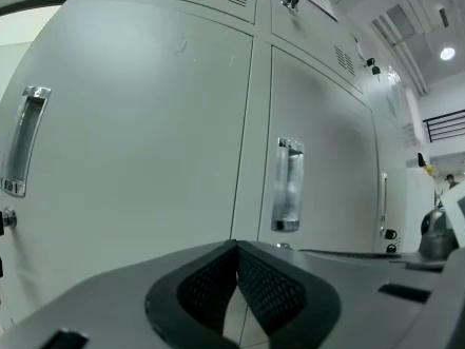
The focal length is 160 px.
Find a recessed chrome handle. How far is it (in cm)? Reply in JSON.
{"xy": [288, 185], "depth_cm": 18.2}
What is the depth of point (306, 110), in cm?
21.3
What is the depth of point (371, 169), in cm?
27.1
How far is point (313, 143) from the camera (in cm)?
20.8
